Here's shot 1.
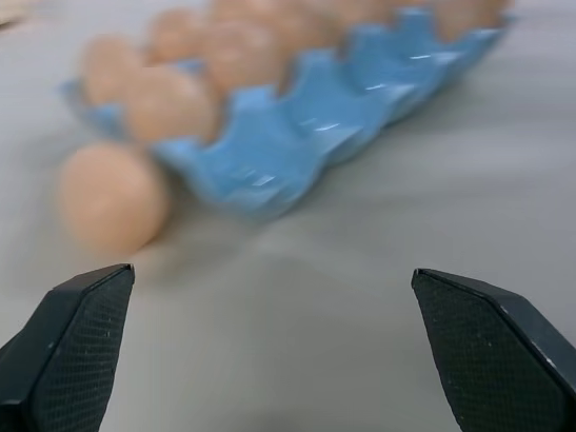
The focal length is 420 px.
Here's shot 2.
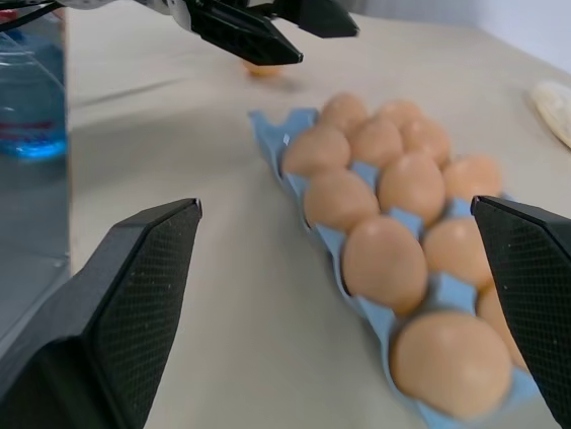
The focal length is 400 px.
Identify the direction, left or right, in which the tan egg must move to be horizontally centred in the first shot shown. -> right
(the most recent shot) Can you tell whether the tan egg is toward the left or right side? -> right
